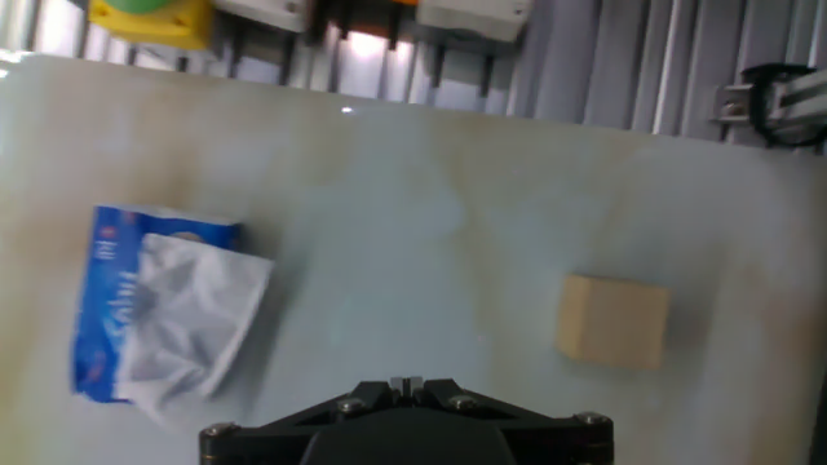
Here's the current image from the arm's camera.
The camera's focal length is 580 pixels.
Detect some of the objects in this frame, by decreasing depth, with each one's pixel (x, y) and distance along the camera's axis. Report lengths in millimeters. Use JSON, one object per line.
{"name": "wooden block", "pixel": [610, 322], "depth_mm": 412}
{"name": "blue tissue packet", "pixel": [109, 284], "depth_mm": 407}

